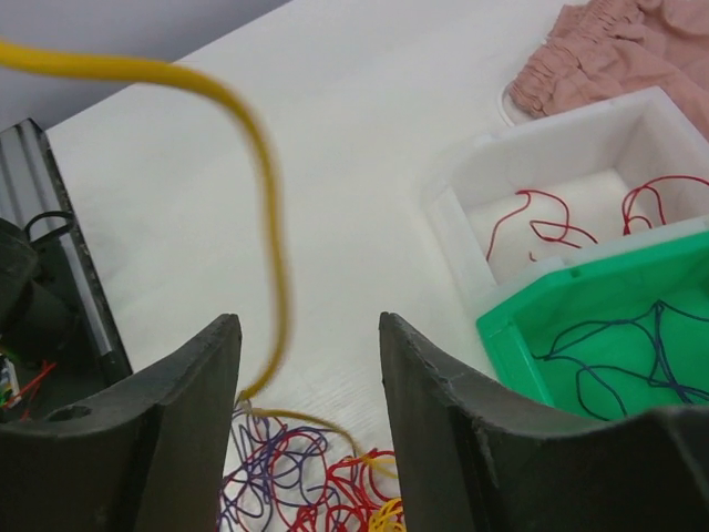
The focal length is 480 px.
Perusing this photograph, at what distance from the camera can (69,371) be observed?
0.383 meters

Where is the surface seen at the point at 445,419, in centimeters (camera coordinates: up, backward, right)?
(-2.5, -7.9, 1.5)

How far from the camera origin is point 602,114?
0.369 metres

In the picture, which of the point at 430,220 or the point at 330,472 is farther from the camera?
the point at 430,220

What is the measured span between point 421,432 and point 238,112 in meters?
0.476

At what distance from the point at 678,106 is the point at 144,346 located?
0.471 meters

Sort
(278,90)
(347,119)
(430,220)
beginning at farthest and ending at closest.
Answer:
(278,90) > (347,119) > (430,220)

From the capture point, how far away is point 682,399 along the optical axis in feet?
1.095

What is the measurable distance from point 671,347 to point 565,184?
0.501 feet

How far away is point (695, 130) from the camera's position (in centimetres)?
34.9

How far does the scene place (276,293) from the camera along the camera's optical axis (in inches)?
16.10

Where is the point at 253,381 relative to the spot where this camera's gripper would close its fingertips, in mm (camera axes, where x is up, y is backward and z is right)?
(-74, -224, -66)

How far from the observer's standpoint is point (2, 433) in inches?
1.52

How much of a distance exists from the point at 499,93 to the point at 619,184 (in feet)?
0.482

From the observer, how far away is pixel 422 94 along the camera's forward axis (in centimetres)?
50.1

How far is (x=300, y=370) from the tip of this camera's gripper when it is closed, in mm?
236

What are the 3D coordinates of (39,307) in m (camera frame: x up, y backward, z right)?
(-0.033, -0.356, -0.249)

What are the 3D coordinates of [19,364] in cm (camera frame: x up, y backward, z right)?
(-8.3, -38.0, -28.5)

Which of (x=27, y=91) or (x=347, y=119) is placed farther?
(x=27, y=91)

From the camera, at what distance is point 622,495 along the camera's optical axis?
0.135ft

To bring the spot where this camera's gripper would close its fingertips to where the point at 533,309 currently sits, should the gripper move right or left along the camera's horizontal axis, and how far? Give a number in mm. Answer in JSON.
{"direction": "right", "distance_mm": 131}

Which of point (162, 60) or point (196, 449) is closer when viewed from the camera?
point (196, 449)

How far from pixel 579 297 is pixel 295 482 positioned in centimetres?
23.0

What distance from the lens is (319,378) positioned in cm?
36.9

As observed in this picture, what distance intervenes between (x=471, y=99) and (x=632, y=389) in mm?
301

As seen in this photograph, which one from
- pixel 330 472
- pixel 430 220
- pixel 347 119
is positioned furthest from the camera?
pixel 347 119

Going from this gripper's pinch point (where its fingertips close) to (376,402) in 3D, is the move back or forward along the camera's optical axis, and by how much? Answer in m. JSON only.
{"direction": "forward", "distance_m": 0.208}
